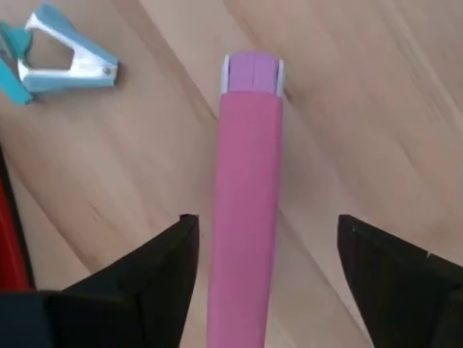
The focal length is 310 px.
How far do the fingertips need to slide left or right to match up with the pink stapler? 9 mm left
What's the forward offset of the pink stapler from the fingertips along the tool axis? 42 mm
